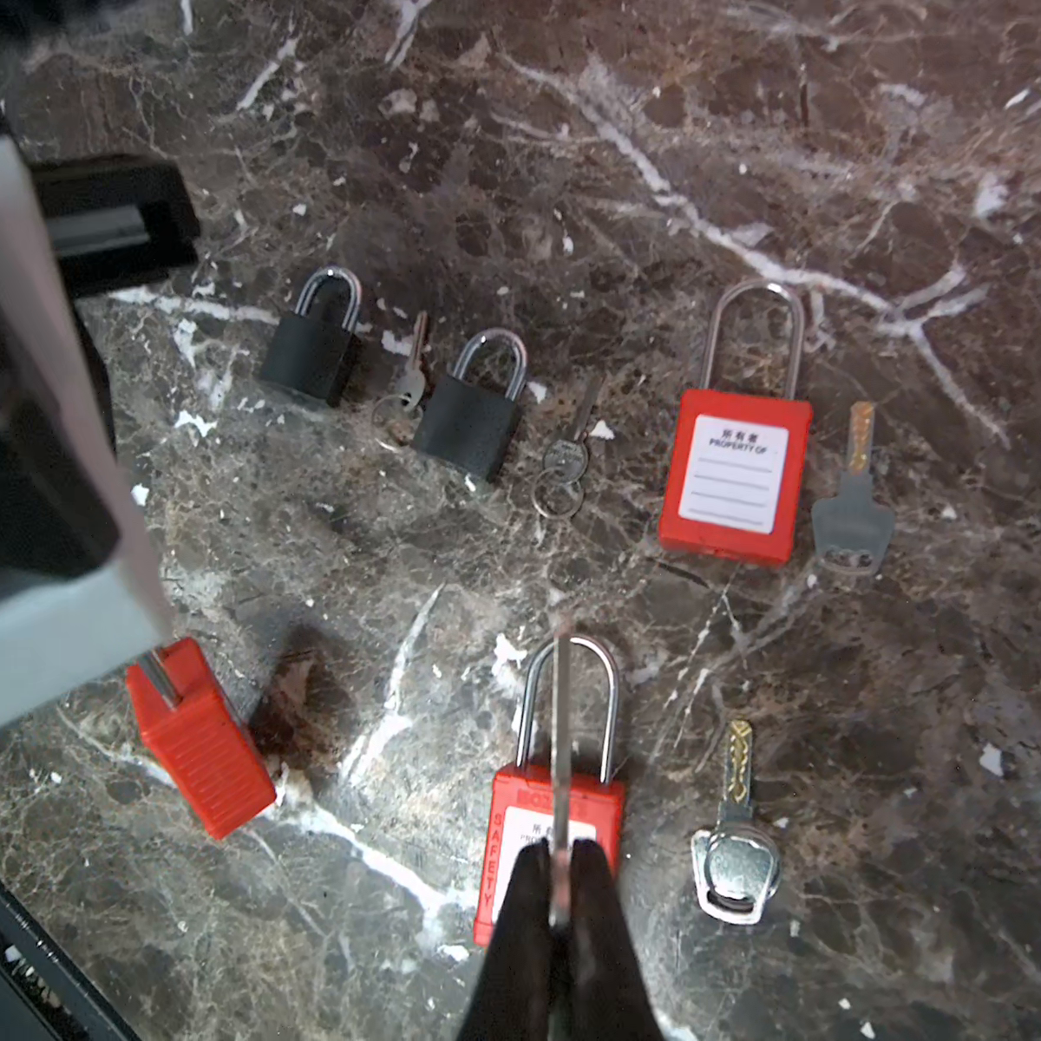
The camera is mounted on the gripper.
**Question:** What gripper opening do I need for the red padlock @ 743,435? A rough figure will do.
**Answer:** roughly 38 mm

